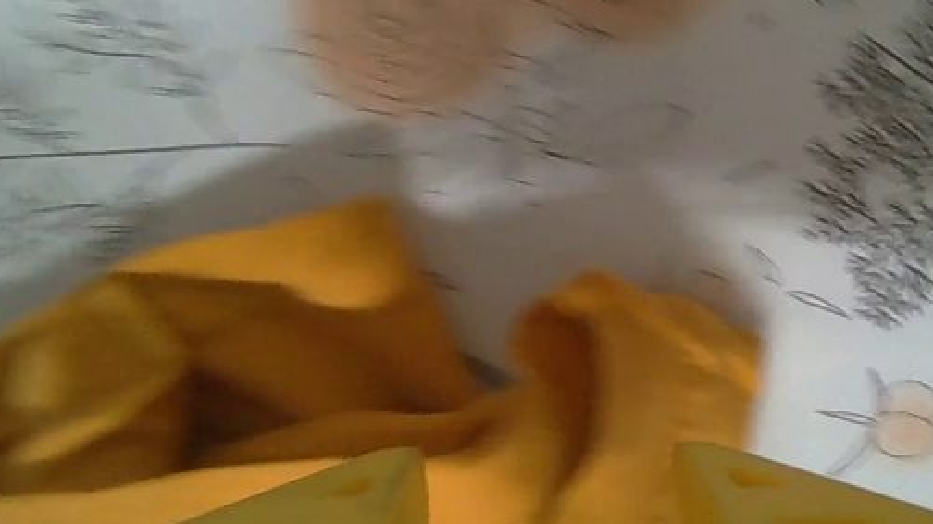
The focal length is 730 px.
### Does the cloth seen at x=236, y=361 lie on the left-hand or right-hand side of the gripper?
Left, that's it.

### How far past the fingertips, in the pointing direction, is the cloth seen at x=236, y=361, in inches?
1.5 in along the approach axis.

